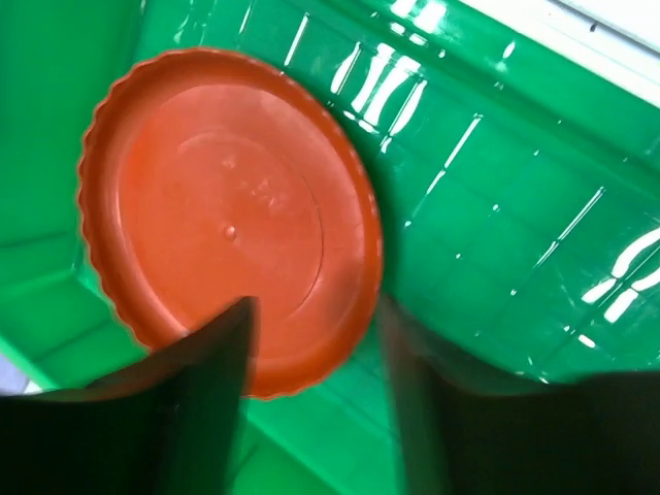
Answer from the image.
> Can you tell me if the green plastic bin @ <512, 164> is right or left of the red-orange plate @ <225, 188> in this shot? Format: JSON
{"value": "right"}
> Would going 0.036 m forward leave the gripper's fingertips short of the red-orange plate @ <225, 188>? Format: JSON
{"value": true}
